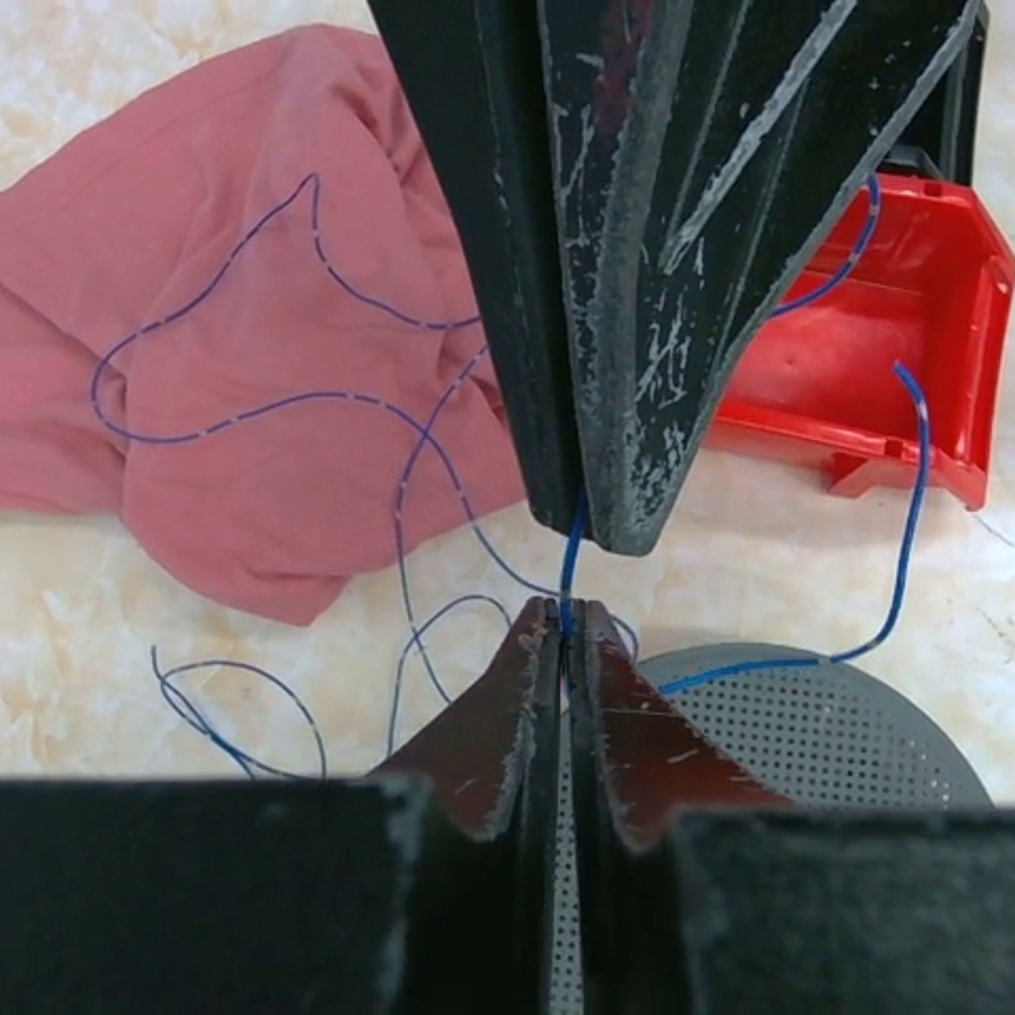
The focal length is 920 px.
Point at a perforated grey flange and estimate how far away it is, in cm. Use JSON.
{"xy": [823, 730], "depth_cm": 34.7}
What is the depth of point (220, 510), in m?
0.386
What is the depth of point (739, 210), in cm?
10.3
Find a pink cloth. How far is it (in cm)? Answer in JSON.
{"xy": [68, 259], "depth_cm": 45.7}
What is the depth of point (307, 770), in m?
0.415
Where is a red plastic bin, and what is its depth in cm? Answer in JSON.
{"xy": [817, 349], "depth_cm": 44.3}
